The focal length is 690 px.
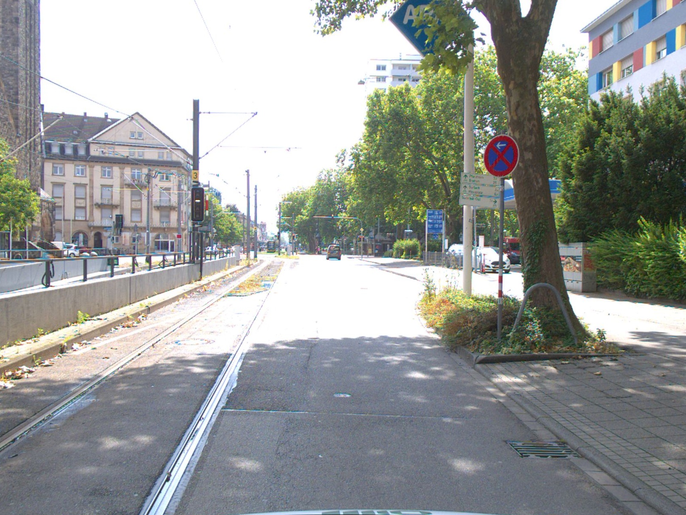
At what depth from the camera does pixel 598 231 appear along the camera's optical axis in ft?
82.1

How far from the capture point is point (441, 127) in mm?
68922

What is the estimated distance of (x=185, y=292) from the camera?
2088 cm

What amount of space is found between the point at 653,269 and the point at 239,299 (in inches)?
455

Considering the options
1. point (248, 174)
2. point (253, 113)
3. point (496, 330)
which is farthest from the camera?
point (248, 174)

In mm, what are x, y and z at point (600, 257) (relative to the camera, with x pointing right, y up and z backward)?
(8170, -10, -22011)

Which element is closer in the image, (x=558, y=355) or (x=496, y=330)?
(x=558, y=355)

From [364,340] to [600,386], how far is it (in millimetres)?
4633

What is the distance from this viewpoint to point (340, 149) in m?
72.8

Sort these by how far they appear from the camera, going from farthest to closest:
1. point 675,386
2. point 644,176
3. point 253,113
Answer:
point 253,113
point 644,176
point 675,386

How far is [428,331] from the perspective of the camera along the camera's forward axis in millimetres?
13148

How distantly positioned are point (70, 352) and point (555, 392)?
6.48 m

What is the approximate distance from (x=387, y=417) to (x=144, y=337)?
21.3ft

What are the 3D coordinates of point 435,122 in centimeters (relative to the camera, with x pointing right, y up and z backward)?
(917, 1279, -6882)

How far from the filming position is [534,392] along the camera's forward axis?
7.58m

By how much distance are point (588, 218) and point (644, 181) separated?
8.78ft

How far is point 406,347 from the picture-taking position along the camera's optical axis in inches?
430

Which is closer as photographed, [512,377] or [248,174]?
[512,377]

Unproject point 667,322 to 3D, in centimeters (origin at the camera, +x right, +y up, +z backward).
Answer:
(611, -116, -1307)

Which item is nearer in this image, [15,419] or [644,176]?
[15,419]

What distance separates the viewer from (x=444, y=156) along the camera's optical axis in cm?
6857

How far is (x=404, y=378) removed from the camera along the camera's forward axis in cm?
841

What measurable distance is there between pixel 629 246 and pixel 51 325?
15666mm
